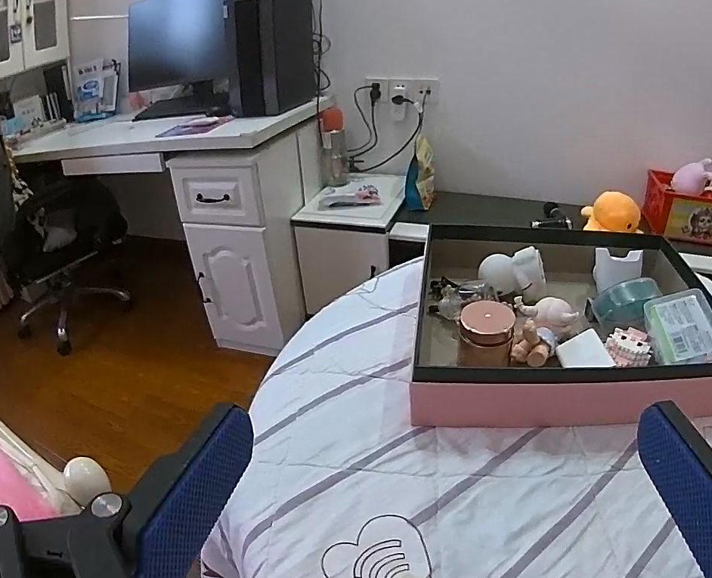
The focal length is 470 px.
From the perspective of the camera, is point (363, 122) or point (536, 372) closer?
point (536, 372)

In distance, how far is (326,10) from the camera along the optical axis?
1.38 m

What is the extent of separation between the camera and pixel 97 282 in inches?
74.86

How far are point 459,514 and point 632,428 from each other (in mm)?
157

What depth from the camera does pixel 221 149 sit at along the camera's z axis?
116.7 cm

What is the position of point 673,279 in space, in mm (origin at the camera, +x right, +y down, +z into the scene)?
(341, -7, 420)

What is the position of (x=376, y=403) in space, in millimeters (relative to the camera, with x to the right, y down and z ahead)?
(14, 91, 362)

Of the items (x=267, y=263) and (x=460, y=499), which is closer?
(x=460, y=499)

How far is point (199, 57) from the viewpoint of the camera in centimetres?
144.1

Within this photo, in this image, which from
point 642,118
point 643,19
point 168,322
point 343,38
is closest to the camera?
point 643,19

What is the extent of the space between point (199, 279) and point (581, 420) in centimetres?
129.6

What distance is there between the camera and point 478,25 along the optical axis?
1.26 m

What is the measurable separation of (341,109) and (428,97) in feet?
1.02

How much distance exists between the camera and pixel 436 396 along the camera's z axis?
1.056ft

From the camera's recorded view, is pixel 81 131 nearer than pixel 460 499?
No

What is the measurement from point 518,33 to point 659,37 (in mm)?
463

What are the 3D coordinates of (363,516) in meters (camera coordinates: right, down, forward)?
(0.000, 0.145, 0.274)

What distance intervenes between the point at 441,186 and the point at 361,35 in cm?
59.7

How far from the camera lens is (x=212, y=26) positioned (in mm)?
1367

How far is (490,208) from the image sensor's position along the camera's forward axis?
142.5 centimetres

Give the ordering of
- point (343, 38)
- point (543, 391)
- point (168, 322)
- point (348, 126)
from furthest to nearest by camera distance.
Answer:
point (168, 322) → point (348, 126) → point (343, 38) → point (543, 391)

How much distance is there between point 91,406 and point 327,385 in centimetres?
133.8

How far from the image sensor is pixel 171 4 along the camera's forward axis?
53.87 inches
